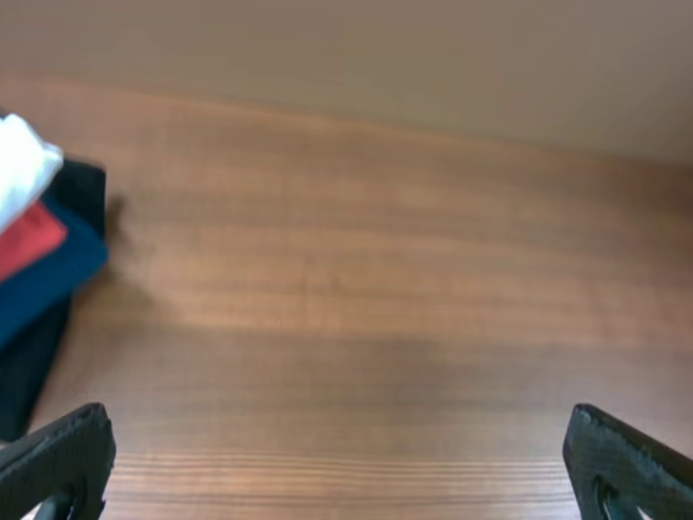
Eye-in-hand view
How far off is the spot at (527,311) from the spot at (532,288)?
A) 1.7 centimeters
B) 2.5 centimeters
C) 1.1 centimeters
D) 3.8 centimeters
D
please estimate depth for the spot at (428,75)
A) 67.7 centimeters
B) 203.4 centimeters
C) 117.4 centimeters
A
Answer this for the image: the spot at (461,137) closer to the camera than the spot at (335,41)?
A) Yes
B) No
B
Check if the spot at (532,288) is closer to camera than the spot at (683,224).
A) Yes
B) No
A
